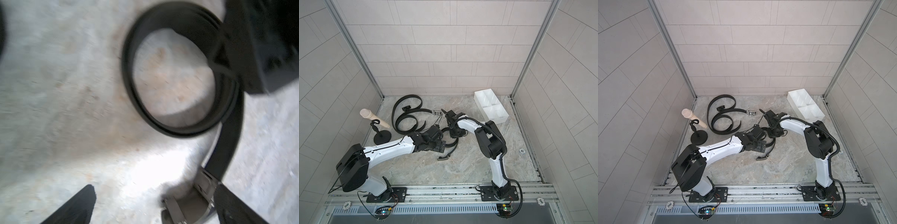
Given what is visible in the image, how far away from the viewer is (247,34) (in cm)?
7.0

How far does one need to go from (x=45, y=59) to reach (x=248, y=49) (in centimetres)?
20.0

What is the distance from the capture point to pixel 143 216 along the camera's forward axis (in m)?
0.162

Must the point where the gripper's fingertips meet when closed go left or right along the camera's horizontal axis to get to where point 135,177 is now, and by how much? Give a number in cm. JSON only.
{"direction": "left", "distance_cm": 2.4}

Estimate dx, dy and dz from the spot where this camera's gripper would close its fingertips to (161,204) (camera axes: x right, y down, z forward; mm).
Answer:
(11, 63, 71)

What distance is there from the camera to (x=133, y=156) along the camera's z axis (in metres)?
0.162

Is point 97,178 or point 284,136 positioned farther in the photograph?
point 284,136

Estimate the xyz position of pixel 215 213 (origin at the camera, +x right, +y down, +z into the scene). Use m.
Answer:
(0.085, 0.123, 0.153)

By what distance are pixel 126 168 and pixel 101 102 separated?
84 millimetres

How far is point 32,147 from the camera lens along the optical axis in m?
0.154

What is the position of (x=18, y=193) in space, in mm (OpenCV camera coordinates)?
(-153, 89, 152)

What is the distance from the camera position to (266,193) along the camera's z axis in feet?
0.584

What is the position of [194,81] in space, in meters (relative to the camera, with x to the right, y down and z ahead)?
(0.062, -0.038, 0.169)

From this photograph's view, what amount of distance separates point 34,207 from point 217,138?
24.3 cm

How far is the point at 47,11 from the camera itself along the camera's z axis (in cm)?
15.8

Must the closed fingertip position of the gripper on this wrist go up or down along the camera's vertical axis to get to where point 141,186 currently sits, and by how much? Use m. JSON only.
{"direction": "down", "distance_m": 0.038}

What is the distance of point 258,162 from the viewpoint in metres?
0.177

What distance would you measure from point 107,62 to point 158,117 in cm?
9.1

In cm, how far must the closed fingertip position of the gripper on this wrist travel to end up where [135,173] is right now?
7.6

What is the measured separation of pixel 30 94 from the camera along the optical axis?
0.155 meters

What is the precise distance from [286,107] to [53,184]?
337mm

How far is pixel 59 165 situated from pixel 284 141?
1.042ft

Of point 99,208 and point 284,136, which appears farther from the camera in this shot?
point 284,136

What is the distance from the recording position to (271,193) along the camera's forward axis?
0.179 meters
